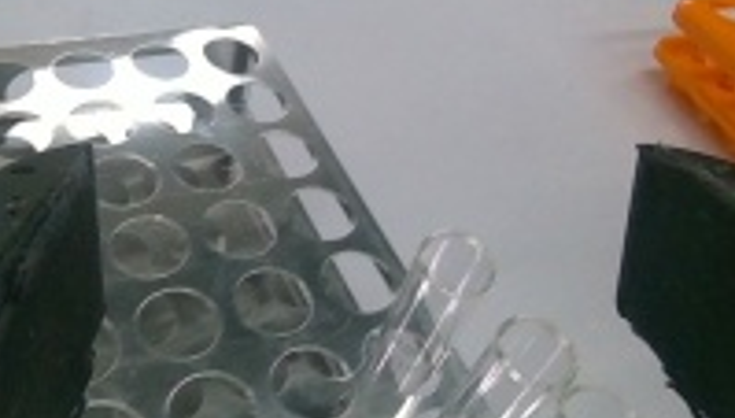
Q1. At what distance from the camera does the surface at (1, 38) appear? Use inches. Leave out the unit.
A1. 13.3

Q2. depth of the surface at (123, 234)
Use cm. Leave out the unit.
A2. 19.0

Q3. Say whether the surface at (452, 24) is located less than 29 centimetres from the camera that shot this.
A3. no

